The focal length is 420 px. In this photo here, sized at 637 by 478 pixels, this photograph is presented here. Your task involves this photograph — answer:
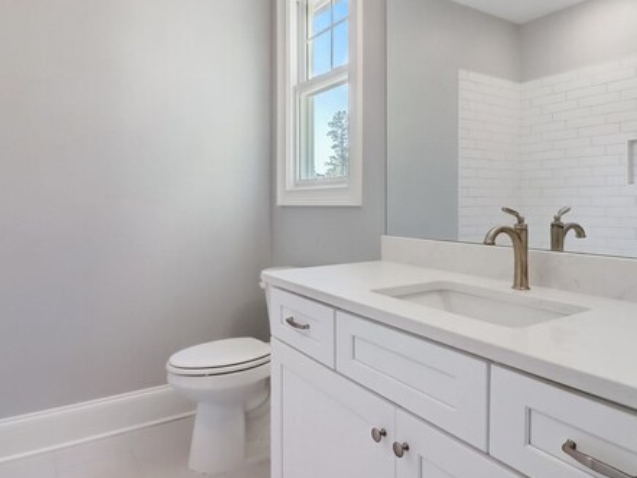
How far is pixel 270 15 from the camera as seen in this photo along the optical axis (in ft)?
7.77

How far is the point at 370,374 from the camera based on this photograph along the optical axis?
0.97 meters

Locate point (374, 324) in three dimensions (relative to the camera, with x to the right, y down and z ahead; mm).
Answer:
(122, 185, 947)

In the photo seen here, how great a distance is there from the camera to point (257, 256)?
244 cm

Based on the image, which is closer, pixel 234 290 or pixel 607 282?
pixel 607 282

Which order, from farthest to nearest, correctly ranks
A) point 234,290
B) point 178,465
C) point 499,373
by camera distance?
1. point 234,290
2. point 178,465
3. point 499,373

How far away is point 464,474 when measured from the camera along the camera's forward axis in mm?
766

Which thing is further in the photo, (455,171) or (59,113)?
(59,113)

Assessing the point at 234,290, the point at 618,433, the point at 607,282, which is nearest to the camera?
the point at 618,433

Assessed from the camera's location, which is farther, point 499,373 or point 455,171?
point 455,171

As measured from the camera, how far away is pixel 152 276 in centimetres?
212

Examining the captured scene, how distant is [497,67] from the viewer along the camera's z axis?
1341mm

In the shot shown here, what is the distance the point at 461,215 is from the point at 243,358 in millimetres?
1039

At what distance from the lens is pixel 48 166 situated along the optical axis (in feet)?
6.00

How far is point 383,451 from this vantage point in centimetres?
94

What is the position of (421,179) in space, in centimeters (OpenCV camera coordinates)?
(39, -23, 161)

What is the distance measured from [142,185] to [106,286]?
1.70ft

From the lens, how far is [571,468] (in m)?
0.62

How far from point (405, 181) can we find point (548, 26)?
67cm

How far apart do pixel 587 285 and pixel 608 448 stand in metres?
0.63

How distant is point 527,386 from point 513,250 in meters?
0.65

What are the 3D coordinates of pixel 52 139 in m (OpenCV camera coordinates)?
(-1.20, -0.45, 1.83)

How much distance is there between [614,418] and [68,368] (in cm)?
210
